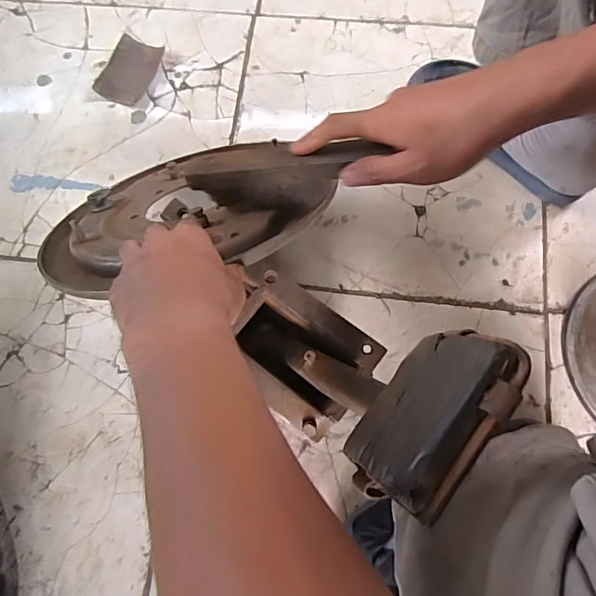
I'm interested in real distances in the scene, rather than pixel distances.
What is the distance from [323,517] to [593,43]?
283mm

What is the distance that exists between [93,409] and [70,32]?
53.7 centimetres

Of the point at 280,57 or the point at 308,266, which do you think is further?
the point at 280,57

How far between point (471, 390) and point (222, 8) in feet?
2.299

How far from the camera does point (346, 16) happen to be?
0.689m

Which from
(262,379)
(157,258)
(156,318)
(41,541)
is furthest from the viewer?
(41,541)

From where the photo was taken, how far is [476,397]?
20.9 cm

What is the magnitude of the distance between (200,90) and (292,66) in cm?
13.3

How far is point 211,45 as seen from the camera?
67.4 cm

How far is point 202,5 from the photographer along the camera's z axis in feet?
2.300

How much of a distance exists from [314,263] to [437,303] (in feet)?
0.499

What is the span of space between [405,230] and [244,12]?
0.409 meters

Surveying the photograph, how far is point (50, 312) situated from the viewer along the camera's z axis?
576 mm

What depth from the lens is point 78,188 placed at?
24.25 inches

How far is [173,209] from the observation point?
18.02 inches

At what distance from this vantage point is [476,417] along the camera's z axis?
20.8 cm

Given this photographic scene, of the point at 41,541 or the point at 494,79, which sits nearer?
the point at 494,79

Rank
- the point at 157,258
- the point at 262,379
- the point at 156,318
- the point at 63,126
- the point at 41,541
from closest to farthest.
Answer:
the point at 156,318 < the point at 157,258 < the point at 262,379 < the point at 41,541 < the point at 63,126

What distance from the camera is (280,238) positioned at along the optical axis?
38.7 cm

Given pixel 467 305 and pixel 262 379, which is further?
pixel 467 305

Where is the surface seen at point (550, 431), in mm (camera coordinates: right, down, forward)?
(231, 122, 441)

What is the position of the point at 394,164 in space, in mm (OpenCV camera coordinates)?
(66, -91, 325)

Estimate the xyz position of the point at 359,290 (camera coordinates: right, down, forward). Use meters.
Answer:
(0.074, -0.010, 0.572)
